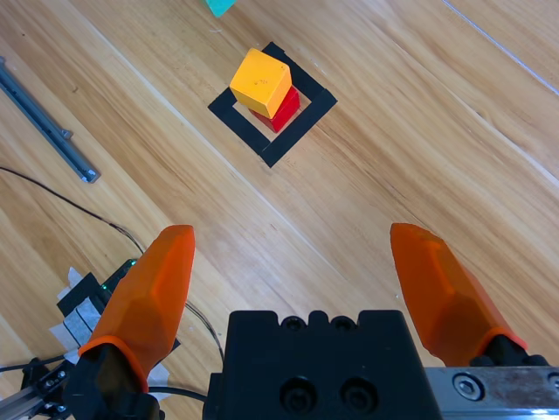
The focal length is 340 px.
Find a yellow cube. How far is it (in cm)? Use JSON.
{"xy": [260, 83], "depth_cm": 29.7}
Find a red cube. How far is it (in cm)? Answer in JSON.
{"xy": [290, 105], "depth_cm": 34.4}
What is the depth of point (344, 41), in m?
0.371
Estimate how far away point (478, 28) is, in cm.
35.5
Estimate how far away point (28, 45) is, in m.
0.417
